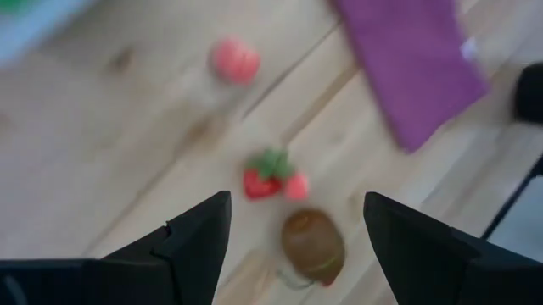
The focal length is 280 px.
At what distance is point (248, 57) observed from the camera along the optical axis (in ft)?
0.62

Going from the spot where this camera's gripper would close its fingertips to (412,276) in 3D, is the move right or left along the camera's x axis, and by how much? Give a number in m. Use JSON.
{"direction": "right", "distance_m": 0.029}

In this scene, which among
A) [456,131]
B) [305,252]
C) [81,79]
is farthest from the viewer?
[456,131]

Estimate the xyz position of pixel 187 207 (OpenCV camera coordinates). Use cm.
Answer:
(-7.1, 4.4, 22.8)

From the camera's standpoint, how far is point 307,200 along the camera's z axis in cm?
26.1

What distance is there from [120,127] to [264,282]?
0.617ft

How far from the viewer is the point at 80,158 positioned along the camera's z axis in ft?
0.61

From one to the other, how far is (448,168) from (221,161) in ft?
0.91

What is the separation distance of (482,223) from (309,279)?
0.31 metres

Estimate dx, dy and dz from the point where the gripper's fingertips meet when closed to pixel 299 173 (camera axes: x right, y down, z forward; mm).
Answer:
(12, -4, 124)

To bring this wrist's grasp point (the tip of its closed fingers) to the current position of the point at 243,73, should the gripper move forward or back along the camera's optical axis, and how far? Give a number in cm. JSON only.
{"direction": "forward", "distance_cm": 8.2}

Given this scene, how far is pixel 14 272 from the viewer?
0.04 metres

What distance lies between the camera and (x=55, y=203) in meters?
0.18

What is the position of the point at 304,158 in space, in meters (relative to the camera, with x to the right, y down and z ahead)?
(0.028, 0.003, 0.252)

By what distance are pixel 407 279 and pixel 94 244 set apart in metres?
0.21

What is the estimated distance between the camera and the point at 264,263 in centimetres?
26.0

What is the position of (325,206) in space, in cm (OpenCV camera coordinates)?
(5.1, 5.0, 27.0)

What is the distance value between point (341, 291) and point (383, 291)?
0.07 m

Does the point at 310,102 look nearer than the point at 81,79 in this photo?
No

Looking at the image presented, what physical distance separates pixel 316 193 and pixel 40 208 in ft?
0.70

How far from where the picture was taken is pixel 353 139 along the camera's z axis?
0.888 ft

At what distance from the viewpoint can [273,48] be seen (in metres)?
0.24

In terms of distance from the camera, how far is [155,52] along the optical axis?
0.651 feet

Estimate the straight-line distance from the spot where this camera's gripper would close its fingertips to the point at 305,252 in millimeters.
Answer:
132

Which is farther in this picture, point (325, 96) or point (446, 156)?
point (446, 156)

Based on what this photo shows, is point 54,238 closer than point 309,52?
Yes

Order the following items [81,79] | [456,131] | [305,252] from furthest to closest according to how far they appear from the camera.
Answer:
[456,131] → [305,252] → [81,79]
